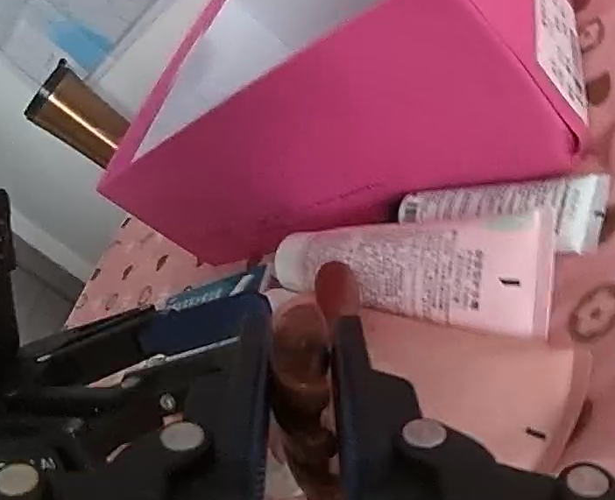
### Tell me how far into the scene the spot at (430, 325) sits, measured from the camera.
195 millimetres

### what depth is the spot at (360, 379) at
96 millimetres

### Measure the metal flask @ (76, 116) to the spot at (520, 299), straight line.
558 millimetres

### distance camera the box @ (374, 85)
193 millimetres

